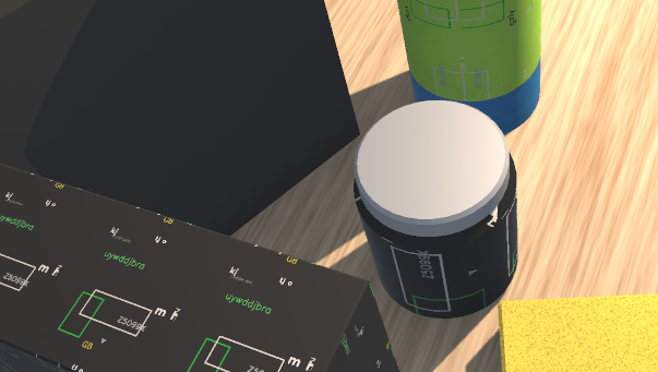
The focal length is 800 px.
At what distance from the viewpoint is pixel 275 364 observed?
24.5 centimetres

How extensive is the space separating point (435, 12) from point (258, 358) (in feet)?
0.862

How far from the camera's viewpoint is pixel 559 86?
544 mm

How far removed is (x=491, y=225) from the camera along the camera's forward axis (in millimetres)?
393

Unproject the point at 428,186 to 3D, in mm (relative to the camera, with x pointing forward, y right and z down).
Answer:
(391, 49, 0)

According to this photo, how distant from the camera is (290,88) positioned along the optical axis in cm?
48.2

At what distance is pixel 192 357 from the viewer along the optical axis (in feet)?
0.829

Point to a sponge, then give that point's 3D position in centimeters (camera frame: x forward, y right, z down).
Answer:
(609,370), at (39.2, 14.0, 9.2)

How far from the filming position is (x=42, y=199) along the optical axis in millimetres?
304

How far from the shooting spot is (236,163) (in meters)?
0.489

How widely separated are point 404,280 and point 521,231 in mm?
97

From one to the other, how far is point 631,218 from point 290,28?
23.3cm

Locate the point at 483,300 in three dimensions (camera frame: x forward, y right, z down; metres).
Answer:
(0.446, 0.087, 0.065)

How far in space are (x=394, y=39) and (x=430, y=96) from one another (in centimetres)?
10.3

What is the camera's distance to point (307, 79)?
1.595ft

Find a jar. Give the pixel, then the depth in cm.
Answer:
(439, 207), 38.2 cm
